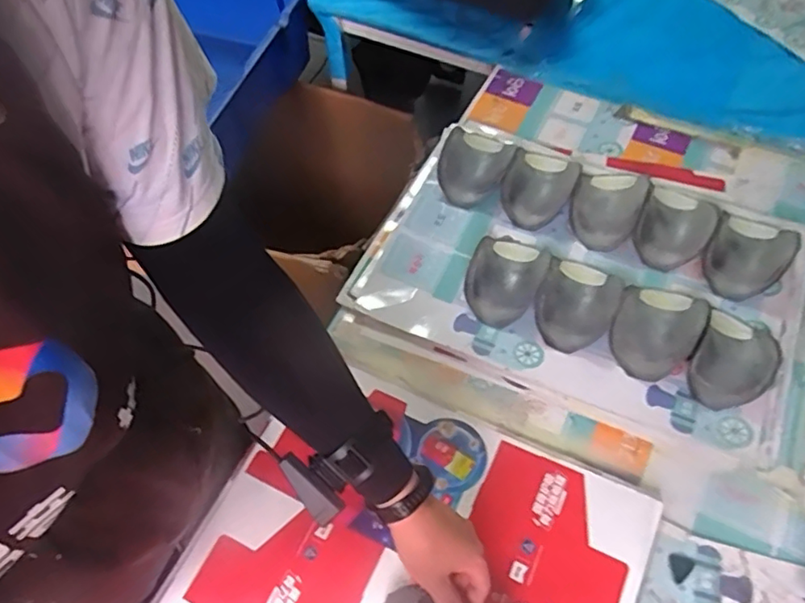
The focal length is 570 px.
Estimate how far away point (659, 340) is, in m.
0.736
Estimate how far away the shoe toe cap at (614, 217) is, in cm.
83.2
